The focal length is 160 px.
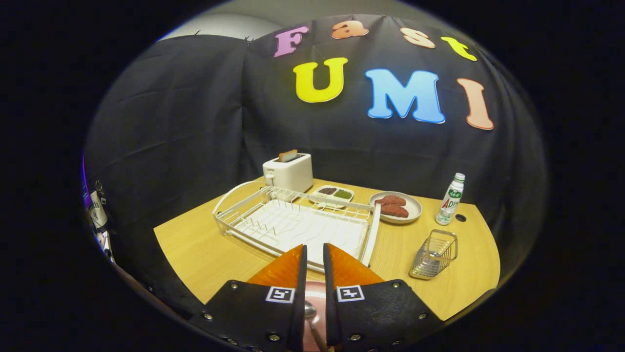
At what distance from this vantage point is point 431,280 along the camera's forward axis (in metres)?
0.207

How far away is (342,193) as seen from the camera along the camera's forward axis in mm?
647

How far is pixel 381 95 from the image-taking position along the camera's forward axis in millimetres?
566

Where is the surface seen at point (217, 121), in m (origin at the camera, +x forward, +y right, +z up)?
(0.730, -0.575, 0.399)

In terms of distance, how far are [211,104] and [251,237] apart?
854 millimetres

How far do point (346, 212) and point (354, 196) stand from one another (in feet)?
0.534

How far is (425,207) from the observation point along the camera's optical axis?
52.8cm

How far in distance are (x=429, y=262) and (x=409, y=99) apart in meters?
0.678

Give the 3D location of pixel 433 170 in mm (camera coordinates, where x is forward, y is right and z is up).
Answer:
(564, 510, 60)

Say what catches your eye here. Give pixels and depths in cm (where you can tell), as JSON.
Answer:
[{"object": "bench", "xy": [195, 249], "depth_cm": 29.4}, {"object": "metal spoon", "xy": [309, 310]}]

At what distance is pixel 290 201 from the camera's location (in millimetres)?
596

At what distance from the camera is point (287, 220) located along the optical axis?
467mm

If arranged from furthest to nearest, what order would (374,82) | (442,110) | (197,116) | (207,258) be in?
1. (197,116)
2. (374,82)
3. (442,110)
4. (207,258)

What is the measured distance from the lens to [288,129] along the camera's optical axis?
2.737 ft

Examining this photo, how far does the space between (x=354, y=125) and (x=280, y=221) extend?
22.02 inches

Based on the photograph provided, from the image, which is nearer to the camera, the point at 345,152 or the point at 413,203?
the point at 413,203

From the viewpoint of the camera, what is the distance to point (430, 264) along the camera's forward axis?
0.721 feet
